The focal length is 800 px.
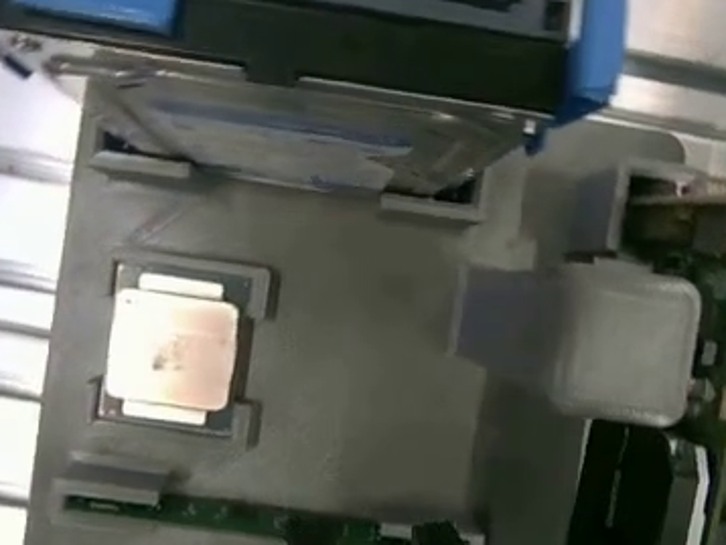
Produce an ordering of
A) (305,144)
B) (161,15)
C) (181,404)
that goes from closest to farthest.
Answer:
1. (161,15)
2. (305,144)
3. (181,404)

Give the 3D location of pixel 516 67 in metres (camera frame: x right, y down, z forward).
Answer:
(0.026, -0.035, 0.139)

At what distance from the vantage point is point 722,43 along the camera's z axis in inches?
12.03

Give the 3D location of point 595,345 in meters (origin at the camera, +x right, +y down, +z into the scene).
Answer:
(0.043, 0.014, 0.150)

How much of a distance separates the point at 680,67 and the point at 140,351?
22.4 cm

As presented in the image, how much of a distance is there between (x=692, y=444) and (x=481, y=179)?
98 mm

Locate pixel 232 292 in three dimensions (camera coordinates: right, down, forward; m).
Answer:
(-0.045, 0.007, 0.273)

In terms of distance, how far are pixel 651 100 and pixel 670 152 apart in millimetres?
22

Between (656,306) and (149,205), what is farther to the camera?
(149,205)

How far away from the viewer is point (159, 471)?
0.921ft

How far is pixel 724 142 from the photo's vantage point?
306 millimetres

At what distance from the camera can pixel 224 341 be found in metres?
0.269

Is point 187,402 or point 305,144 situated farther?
point 187,402

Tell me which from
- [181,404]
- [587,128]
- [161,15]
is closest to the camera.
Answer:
[161,15]

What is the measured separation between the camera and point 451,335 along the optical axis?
0.288 meters

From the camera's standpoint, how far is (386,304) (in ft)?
0.940

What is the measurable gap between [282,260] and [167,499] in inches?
3.66

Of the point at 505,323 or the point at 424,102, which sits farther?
the point at 505,323

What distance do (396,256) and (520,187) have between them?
0.169 feet

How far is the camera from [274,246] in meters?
0.284

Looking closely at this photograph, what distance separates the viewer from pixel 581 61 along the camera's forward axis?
13.3 centimetres

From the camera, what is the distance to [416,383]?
287 millimetres

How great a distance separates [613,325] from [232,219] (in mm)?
165
